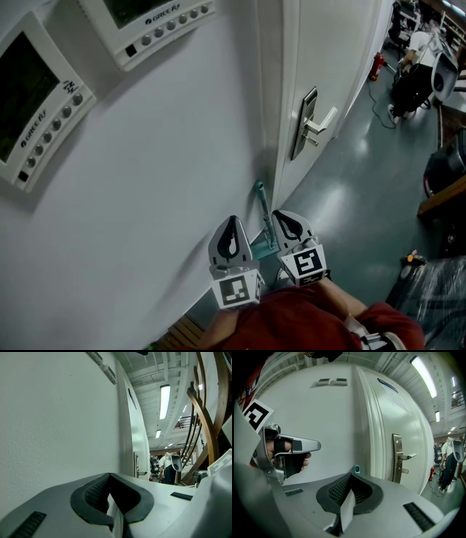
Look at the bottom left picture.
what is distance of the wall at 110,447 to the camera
It's roughly 7.3 inches from the lens.
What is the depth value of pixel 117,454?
Roughly 8.6 inches.
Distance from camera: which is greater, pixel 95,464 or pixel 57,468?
Pixel 95,464 is more distant.
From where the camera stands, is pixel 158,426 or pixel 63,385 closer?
Should be pixel 63,385.
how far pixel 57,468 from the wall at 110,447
They're about 5.3 inches apart.
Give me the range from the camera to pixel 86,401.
Roughly 4.6 inches from the viewpoint.
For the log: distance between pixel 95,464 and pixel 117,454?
They're about 3.9 inches apart.
